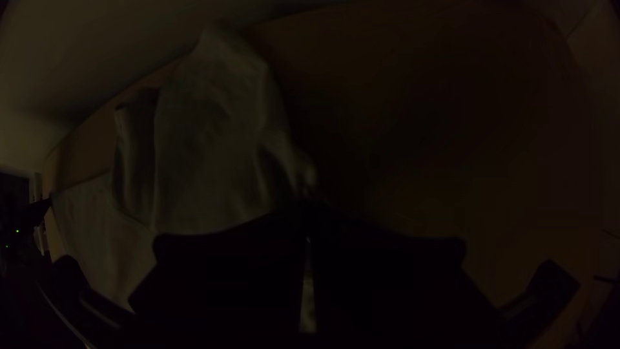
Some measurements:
Input: Is the distance from the camera to the spot at pixel (284,40) greater than the distance to the spot at pixel (466,174)? Return a boolean.
Output: True
Input: How far is the spot at pixel (422,128) from where the picture was taken in cm? Reply in plain English.
Output: Seen from the camera, the spot at pixel (422,128) lies at a depth of 12 cm.
Input: What distance is the spot at pixel (283,160) from the camera at in cm? Reply in plain English.
Output: As far as I can tell, the spot at pixel (283,160) is 11 cm from the camera.
